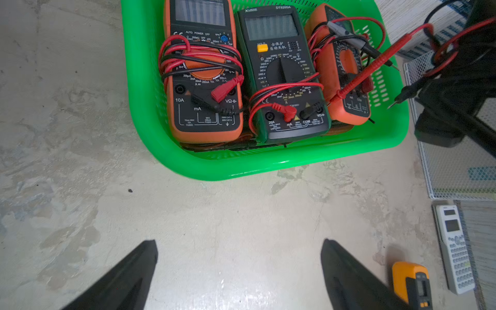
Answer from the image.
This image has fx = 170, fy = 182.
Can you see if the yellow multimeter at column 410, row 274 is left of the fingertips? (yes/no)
No.
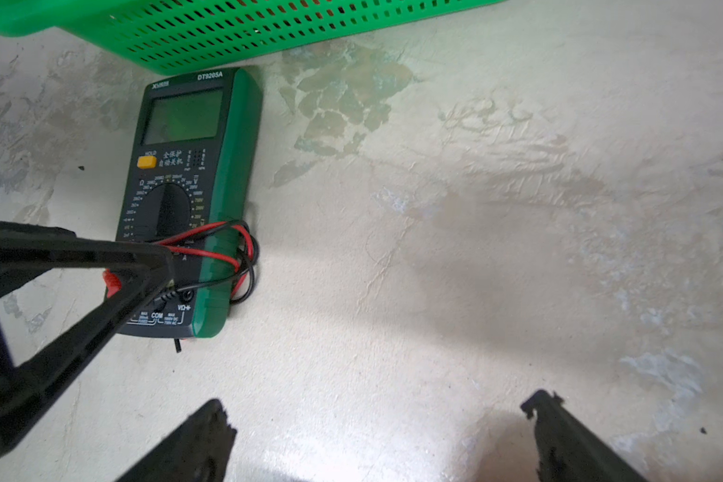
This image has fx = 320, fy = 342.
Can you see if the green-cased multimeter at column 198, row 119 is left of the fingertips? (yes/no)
Yes.
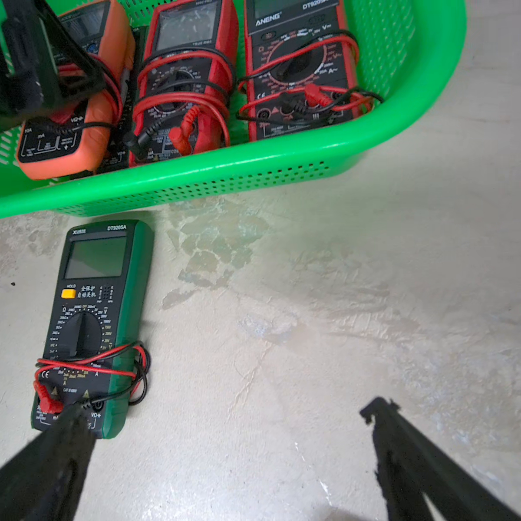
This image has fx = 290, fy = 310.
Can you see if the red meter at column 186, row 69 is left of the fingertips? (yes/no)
Yes.
